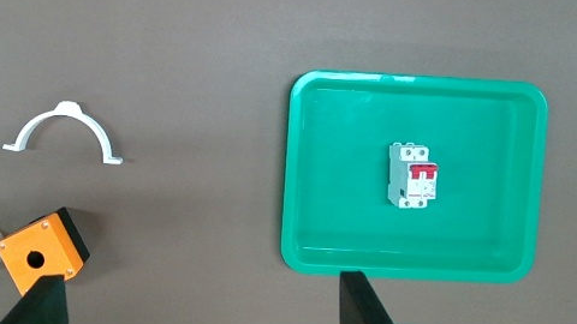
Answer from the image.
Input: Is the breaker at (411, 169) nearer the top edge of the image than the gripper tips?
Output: Yes.
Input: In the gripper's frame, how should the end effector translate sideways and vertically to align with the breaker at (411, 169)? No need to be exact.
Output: Move 9in right and 2in down.
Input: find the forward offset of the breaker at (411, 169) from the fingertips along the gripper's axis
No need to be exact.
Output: Around 15in to go.
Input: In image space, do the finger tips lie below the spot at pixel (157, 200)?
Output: Yes.
